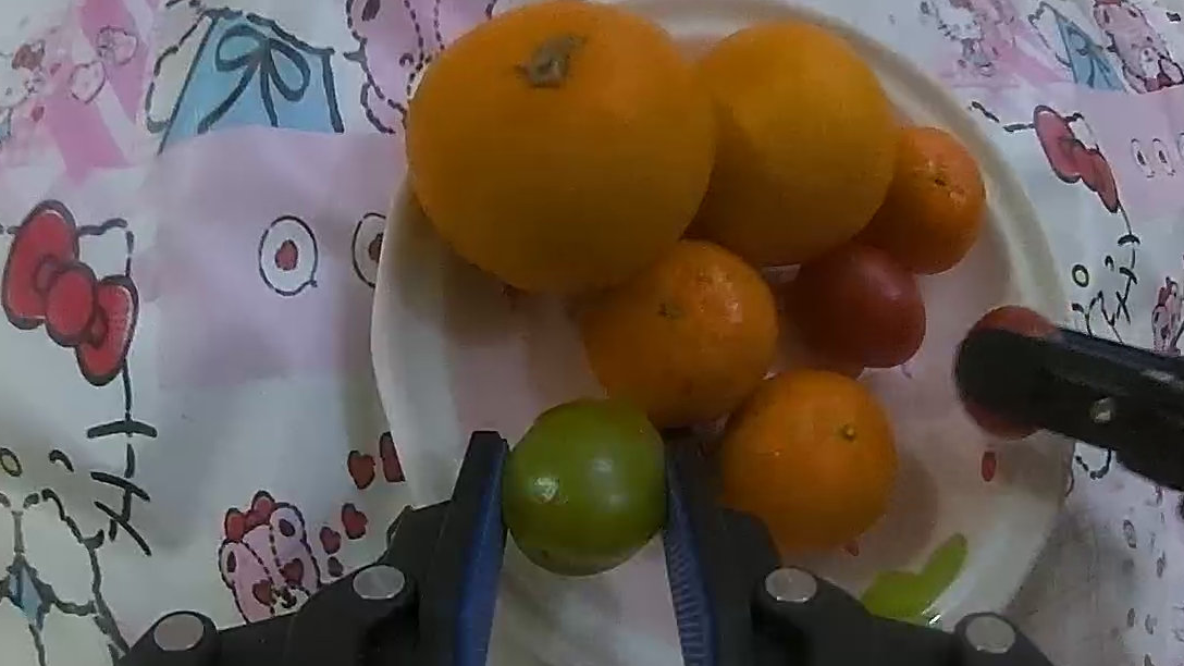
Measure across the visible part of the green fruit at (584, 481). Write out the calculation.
Real size ≈ 3.1 cm
Edge pixels: (584, 399), (584, 575)
Size in the image = 575 - 399 = 176 px
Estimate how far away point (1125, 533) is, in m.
0.160
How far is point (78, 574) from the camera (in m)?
0.115
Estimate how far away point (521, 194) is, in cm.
11.5
